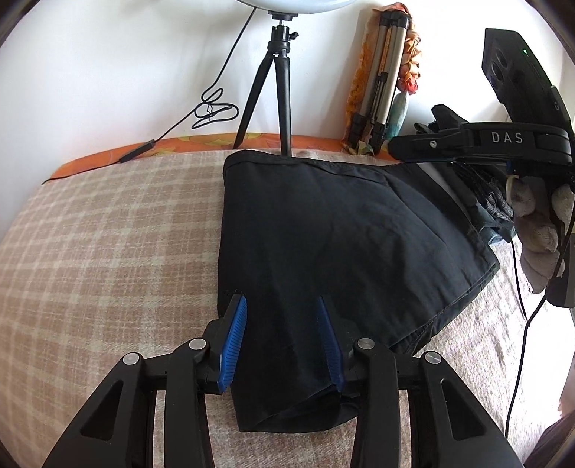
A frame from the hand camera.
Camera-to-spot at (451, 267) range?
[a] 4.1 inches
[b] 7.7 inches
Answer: [b]
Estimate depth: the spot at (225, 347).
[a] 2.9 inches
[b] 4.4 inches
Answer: [a]
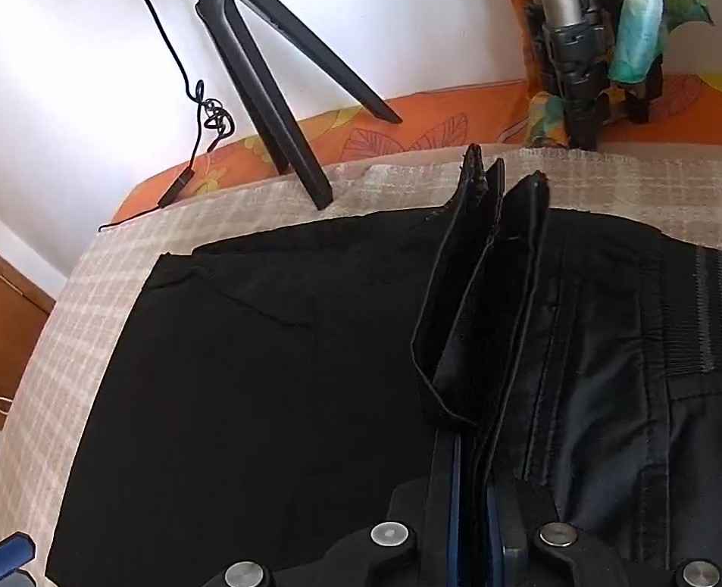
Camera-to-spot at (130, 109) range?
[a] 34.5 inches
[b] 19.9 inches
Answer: [b]
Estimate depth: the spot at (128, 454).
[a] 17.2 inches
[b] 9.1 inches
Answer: [b]
